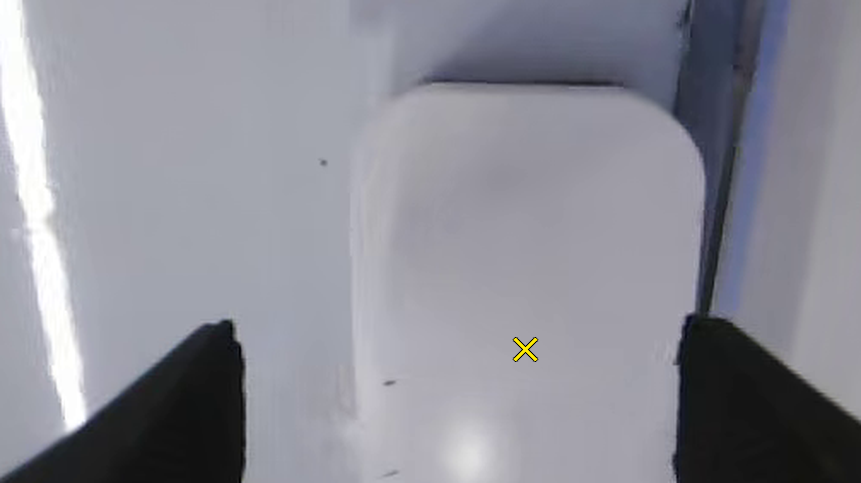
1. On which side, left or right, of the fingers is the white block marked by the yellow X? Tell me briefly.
Looks like right.
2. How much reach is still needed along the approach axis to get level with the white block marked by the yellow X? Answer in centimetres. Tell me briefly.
Something like 3.5 centimeters.
